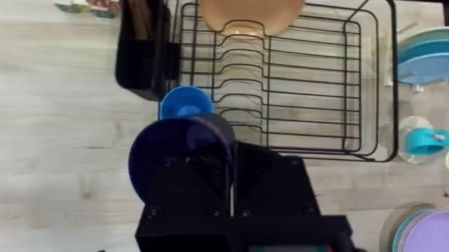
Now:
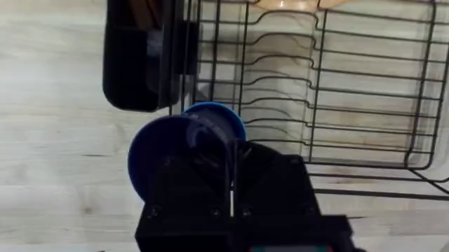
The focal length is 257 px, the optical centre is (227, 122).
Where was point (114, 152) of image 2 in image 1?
[112, 144]
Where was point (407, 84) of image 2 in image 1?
[335, 87]
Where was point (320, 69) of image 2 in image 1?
[269, 77]
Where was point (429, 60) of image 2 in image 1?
[347, 70]
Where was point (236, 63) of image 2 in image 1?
[208, 73]
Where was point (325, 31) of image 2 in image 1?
[270, 50]
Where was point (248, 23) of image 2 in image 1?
[216, 46]
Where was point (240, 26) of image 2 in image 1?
[211, 48]
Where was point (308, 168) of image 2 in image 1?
hidden
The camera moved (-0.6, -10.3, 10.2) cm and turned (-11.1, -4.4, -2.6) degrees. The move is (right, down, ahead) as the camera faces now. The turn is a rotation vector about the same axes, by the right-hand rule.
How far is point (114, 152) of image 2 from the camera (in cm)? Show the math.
In image 1: (112, 144)
Lens distortion: small
With the camera's turn undone = (112, 144) rotated by (11.1, 4.4, 2.6) degrees = (135, 89)
Parallax in y = 89 - 152 = -63 px
Pixels from centre = 89 - 122 = -33 px
Depth = (focal length * move down - pixels from centre * move ahead) / parallax = (257 * (-10.3) - (-33) * 10.2) / (-63) = (-2647.1 - (-336.6)) / (-63) = -2310.5 / (-63) = 36.7 cm
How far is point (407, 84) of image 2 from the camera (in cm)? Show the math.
In image 1: (335, 87)
Lens distortion: small
With the camera's turn undone = (335, 87) rotated by (11.1, 4.4, 2.6) degrees = (368, 38)
Parallax in y = 38 - 84 = -46 px
Pixels from centre = 38 - 122 = -84 px
Depth = (focal length * move down - pixels from centre * move ahead) / parallax = (257 * (-10.3) - (-84) * 10.2) / (-46) = (-2647.1 - (-856.8)) / (-46) = -1790.3 / (-46) = 38.9 cm
